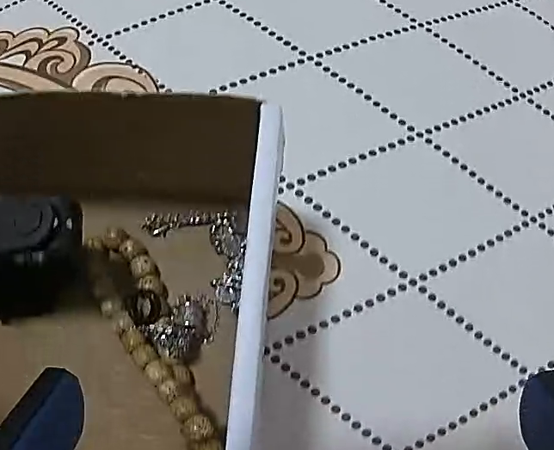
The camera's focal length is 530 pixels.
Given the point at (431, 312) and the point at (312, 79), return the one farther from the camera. Comparing the point at (431, 312) with the point at (312, 79), the object at greater depth is the point at (312, 79).
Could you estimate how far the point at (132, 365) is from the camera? From the viewpoint of this photo, the point at (132, 365) is 191 mm away.
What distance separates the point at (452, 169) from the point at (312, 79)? Measured point to point, the point at (452, 169) and the point at (312, 79) are 76 mm apart.
